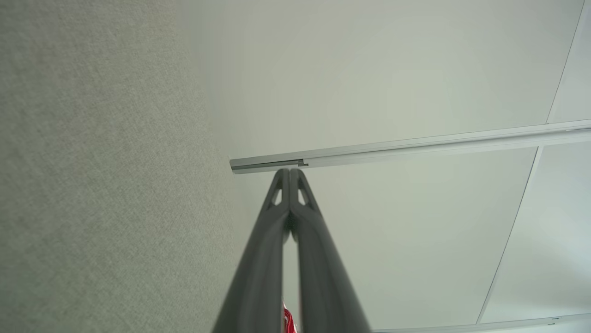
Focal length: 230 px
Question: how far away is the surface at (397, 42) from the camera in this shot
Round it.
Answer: ~59 cm

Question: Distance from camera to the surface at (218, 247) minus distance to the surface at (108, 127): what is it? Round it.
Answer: ~15 cm

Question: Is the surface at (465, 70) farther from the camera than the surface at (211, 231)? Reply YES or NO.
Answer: YES

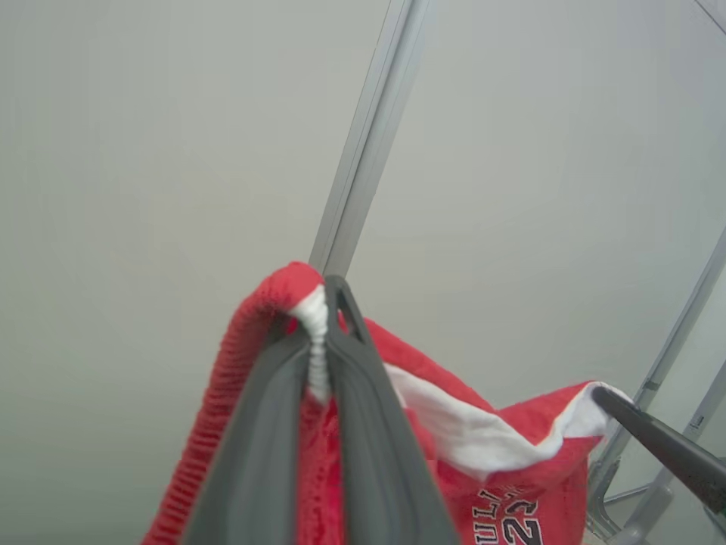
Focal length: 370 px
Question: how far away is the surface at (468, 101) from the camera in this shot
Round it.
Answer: ~53 cm

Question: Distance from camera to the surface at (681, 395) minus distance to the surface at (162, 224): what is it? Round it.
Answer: ~56 cm

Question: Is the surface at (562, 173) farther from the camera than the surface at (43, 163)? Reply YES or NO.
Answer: YES

